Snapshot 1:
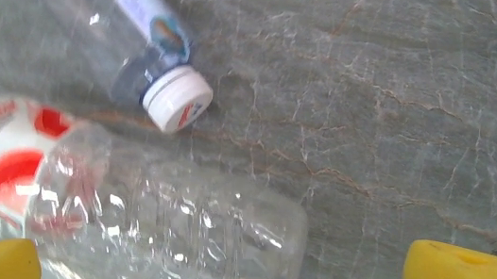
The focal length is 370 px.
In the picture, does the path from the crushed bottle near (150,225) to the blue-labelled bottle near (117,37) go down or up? up
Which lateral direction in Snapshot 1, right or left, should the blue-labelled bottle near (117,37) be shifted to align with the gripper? right
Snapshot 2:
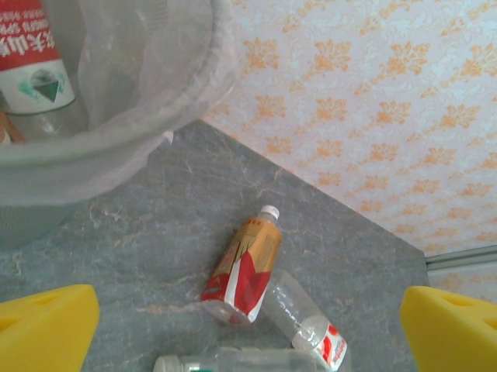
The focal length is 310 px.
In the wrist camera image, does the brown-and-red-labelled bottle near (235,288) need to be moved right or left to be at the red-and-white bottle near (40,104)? left
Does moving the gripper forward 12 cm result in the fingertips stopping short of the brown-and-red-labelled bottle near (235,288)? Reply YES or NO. YES
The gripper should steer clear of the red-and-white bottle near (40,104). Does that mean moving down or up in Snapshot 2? down
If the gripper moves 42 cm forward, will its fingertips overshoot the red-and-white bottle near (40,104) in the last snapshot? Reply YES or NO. YES
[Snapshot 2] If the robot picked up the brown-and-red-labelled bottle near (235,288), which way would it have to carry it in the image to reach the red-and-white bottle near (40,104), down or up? up
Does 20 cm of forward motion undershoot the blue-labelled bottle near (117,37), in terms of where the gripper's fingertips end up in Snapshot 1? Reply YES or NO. NO
